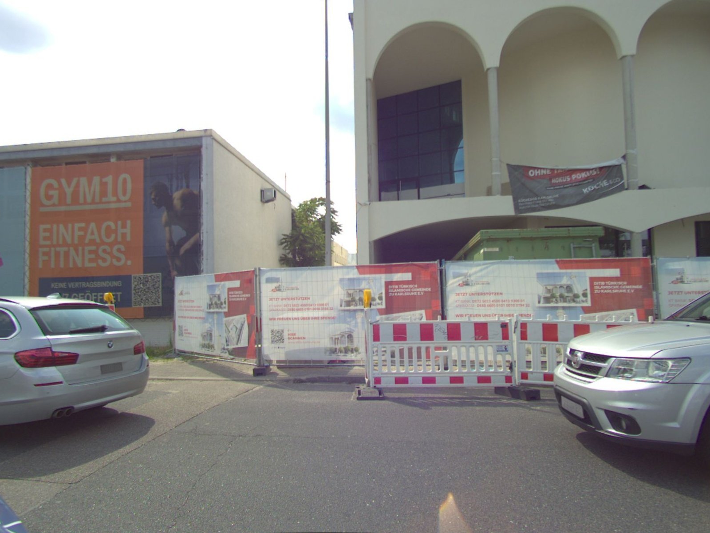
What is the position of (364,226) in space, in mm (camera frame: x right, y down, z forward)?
(310, -1327, 15228)

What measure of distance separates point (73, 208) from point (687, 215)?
848 inches

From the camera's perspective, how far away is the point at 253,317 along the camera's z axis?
8478mm

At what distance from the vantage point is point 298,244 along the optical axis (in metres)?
24.2

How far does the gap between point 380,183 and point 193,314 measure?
14.1 metres

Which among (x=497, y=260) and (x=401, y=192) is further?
(x=401, y=192)

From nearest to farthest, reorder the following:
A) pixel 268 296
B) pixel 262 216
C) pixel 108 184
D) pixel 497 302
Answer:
pixel 497 302, pixel 268 296, pixel 108 184, pixel 262 216

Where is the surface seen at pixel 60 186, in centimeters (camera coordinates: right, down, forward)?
(-1168, -307, 1687)

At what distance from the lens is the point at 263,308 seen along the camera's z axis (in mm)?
8465

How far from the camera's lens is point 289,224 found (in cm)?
2735

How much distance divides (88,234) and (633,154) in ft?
64.0

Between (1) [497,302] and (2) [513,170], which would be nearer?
(1) [497,302]

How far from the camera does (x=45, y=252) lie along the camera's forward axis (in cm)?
1678

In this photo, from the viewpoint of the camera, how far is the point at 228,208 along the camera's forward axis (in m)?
17.3

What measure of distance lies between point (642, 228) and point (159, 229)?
16.6 metres

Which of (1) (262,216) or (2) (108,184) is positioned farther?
(1) (262,216)

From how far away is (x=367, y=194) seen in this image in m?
15.4

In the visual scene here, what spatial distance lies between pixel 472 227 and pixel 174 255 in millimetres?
12170

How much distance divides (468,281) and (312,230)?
57.0 ft

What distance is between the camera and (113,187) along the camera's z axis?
16.6 meters

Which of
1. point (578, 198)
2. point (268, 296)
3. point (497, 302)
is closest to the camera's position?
point (497, 302)

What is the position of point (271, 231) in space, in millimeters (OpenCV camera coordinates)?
(-4440, -1806, 23304)

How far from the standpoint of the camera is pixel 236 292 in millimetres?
8861
